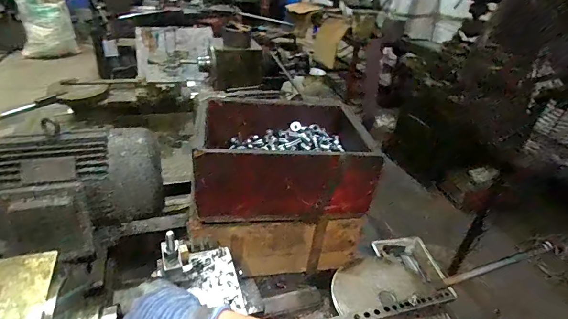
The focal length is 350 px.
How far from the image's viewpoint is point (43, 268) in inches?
15.96

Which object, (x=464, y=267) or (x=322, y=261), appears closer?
(x=322, y=261)

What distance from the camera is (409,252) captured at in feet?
2.81

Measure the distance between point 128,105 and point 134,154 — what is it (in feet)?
2.21

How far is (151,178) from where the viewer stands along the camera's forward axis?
69.8 cm

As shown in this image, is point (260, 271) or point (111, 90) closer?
point (260, 271)

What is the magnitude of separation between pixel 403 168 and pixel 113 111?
194.4 centimetres

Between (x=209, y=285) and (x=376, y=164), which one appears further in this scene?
(x=376, y=164)

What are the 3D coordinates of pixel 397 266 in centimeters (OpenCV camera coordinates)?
(21.4, 20.1, 66.2)

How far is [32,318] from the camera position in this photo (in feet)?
1.17

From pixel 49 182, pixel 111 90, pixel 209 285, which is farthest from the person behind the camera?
pixel 111 90

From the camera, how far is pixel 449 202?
2.18 meters

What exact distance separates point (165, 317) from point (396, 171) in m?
2.35

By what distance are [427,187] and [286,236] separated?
6.046ft

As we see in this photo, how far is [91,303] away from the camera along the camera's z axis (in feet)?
2.31

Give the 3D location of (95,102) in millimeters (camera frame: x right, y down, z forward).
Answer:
(-670, -203, 1250)

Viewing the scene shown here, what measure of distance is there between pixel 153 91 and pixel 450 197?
181.6cm

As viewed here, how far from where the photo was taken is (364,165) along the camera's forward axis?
66.5 centimetres

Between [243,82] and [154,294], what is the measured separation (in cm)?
101.1

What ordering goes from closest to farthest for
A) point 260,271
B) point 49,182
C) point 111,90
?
point 49,182 → point 260,271 → point 111,90

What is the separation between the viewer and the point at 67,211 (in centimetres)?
57.2

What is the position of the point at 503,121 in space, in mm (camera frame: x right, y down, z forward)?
(662, -116, 1060)

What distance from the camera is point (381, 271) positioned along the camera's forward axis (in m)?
0.65
